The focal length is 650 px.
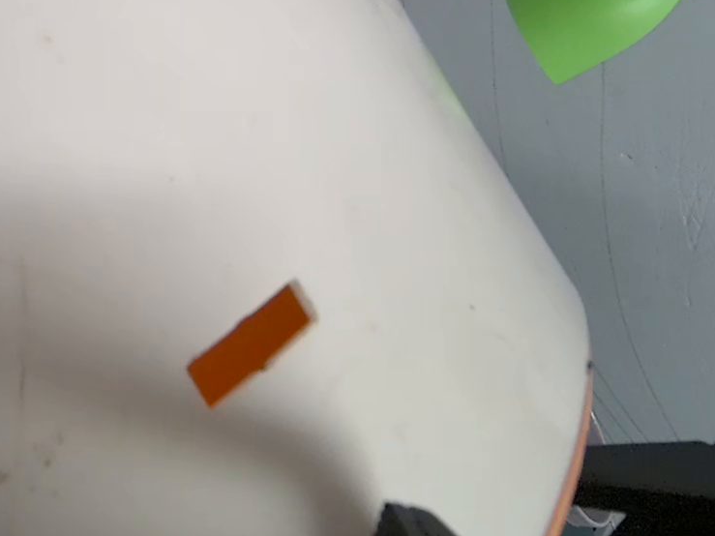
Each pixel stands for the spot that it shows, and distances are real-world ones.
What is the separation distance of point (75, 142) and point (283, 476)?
54 mm

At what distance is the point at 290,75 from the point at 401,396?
0.052 metres

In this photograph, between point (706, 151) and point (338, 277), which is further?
point (706, 151)

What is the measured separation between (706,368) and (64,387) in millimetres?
778

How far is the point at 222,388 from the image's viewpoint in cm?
9.5

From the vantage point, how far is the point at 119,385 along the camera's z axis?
0.287 ft

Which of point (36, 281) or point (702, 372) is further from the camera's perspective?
point (702, 372)

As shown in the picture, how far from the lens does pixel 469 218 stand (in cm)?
14.5

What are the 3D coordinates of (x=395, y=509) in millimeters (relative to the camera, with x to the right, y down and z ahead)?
(4, 32, 105)

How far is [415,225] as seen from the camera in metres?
0.129

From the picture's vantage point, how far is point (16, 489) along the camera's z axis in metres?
0.083

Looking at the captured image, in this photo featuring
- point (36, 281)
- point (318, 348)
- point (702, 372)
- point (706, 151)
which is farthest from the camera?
point (702, 372)

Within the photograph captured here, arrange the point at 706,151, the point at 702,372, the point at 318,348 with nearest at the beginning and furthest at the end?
the point at 318,348 < the point at 706,151 < the point at 702,372

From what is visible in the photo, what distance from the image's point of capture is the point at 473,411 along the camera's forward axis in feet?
0.419

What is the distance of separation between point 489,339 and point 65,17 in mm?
93

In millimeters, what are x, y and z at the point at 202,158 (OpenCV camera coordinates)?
(-23, -15, 96)

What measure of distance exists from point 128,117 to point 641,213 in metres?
0.728

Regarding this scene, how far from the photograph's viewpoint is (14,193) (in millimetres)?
80

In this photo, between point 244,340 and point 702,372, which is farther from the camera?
point 702,372

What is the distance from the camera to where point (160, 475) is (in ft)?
0.298

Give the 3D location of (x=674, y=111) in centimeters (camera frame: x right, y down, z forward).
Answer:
(27.3, -14.1, 72.5)

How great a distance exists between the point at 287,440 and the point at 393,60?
75 mm

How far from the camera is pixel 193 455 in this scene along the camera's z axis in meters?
0.093
